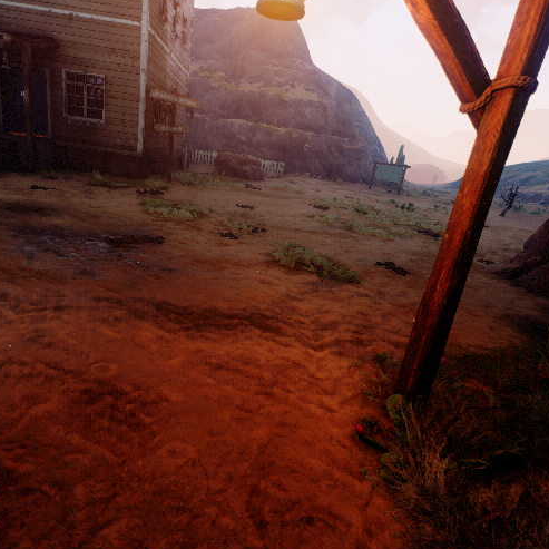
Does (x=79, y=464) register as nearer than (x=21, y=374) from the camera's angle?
Yes

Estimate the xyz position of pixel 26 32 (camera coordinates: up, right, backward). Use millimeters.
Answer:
(7932, -8161, -11072)

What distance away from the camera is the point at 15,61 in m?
11.3

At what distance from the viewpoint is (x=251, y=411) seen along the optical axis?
251 centimetres

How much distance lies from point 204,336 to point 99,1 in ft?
42.7

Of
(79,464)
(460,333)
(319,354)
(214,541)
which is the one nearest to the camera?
(214,541)

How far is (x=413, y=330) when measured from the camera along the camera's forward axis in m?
2.65

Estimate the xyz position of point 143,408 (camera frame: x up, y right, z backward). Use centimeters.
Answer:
(-89, -88, -234)

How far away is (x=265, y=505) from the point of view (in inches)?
72.9

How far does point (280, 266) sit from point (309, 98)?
34.1 m

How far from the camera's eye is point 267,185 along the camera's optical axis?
58.4 feet

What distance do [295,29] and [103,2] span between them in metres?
47.2

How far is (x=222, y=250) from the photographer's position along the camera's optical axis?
20.4 ft

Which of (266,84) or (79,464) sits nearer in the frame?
(79,464)

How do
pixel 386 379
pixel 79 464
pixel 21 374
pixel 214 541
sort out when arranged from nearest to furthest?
1. pixel 214 541
2. pixel 79 464
3. pixel 21 374
4. pixel 386 379

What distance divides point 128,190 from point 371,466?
33.9 ft

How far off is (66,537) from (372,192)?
27283 millimetres

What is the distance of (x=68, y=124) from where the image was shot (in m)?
12.0

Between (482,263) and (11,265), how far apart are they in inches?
363

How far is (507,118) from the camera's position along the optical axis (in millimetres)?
2102

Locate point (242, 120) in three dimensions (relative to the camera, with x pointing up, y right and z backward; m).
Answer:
(13.22, -2.86, -30.33)

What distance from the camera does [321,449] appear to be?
2.28m
